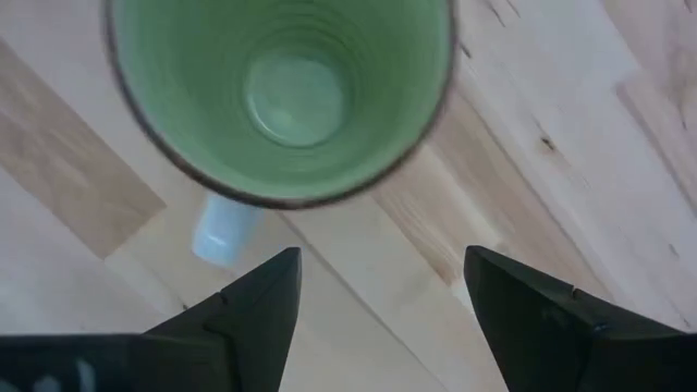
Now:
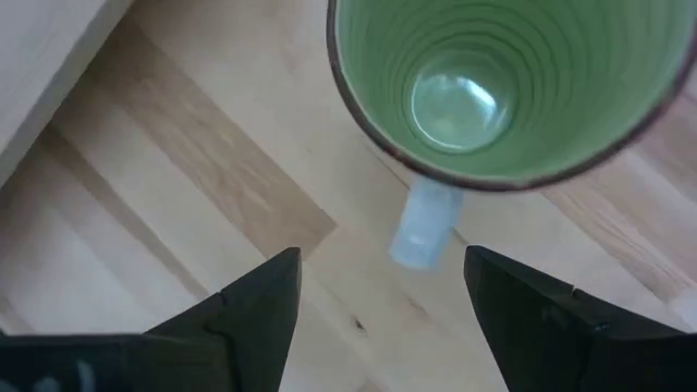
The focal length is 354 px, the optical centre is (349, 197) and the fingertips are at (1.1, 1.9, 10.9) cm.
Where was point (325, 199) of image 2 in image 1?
[152, 178]
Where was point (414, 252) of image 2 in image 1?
[214, 249]
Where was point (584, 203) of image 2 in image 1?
[397, 199]
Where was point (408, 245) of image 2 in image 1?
[207, 241]
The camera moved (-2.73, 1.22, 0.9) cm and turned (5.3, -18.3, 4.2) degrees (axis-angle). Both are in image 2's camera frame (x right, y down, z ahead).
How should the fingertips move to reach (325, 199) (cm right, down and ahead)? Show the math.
Match in image 1: (152, 178)
Lens distortion: small
With the camera's turn undone = (152, 178) rotated by (-5.3, 18.3, -4.2) degrees = (282, 220)
Disparity in x = 282 − 325 = -43 px
Pixels from centre = 282 − 349 = -67 px
Depth = (focal length × move right − pixels from centre × move ahead) ÷ disparity = (354 × (-2.73) − (-67) × 0.9) ÷ (-43) = (-966.42 − (-60.3)) ÷ (-43) = -906.12 ÷ (-43) = 21.1 cm
Right of the camera = (x − centre x) × depth ÷ focal length = (325 − 349) × 21.1 ÷ 354 = -1.4 cm
Down from the camera = (y − centre y) × depth ÷ focal length = (199 − 197) × 21.1 ÷ 354 = 0.1 cm
From the fingertips = (right, down, depth) − fingertips = (-1.4, 0.1, 21.1) − (1.1, 1.9, 10.9) = (-2.5, -1.8, 10.2) cm
Is that point where the fingertips would close? no
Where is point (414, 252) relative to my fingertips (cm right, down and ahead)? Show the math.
Match in image 1: (214, 249)
Lens distortion: small
With the camera's turn undone = (214, 249) rotated by (-5.3, 18.3, -4.2) degrees = (337, 284)
Disparity in x = 337 − 414 = -77 px
Pixels from centre = 337 − 349 = -12 px
Depth = (focal length × move right − pixels from centre × move ahead) ÷ disparity = (354 × (-2.73) − (-12) × 0.9) ÷ (-77) = (-966.42 − (-10.8)) ÷ (-77) = -955.62 ÷ (-77) = 12.4 cm
Right of the camera = (x − centre x) × depth ÷ focal length = (414 − 349) × 12.4 ÷ 354 = 2.3 cm
Down from the camera = (y − centre y) × depth ÷ focal length = (252 − 197) × 12.4 ÷ 354 = 1.9 cm
From the fingertips = (right, down, depth) − fingertips = (2.3, 1.9, 12.4) − (1.1, 1.9, 10.9) = (1.2, 0.0, 1.5) cm
Is that point where the fingertips would close? maybe
